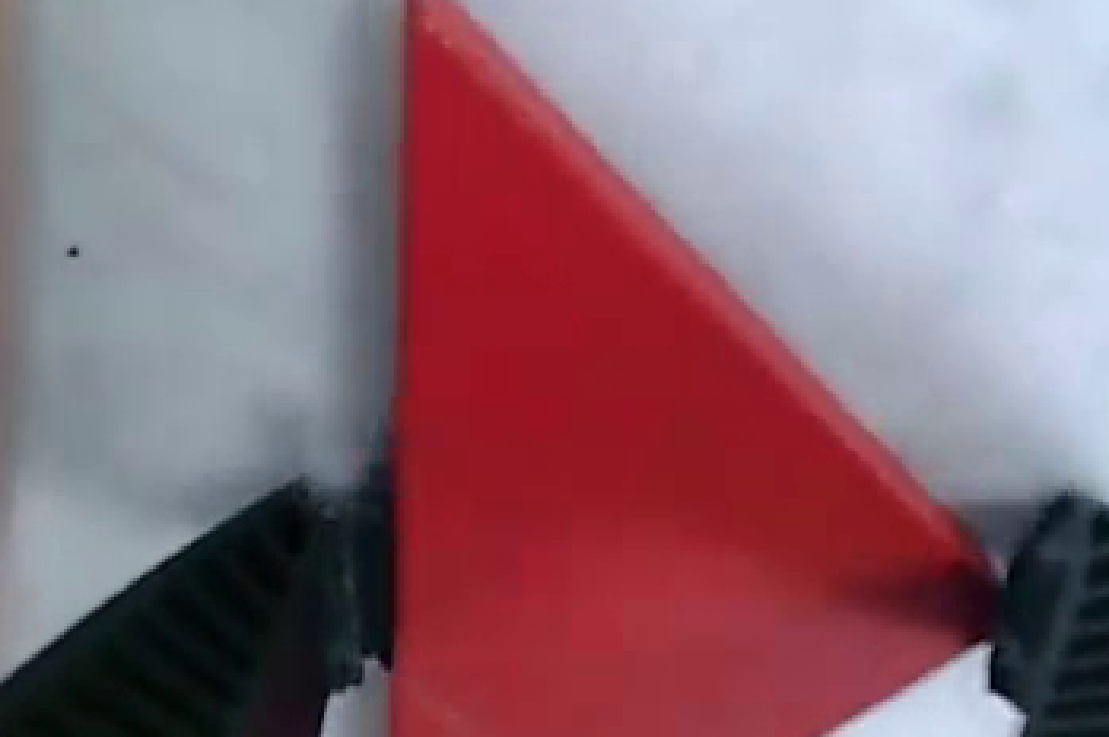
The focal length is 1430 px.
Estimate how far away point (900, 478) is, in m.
0.112
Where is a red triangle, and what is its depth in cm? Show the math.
Pixel: (668, 567)
Edge pixels: (397, 481), (921, 490)
Apparent size = sqrt((921 - 397)**2 + (490 - 481)**2) = 524 px
Actual size ~ 4.1 cm
Distance from the camera = focal length * actual size / apparent size = 1430 * 4.1 / 524 = 11.2 cm
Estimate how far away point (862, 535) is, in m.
0.112
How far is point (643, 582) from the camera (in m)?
0.115
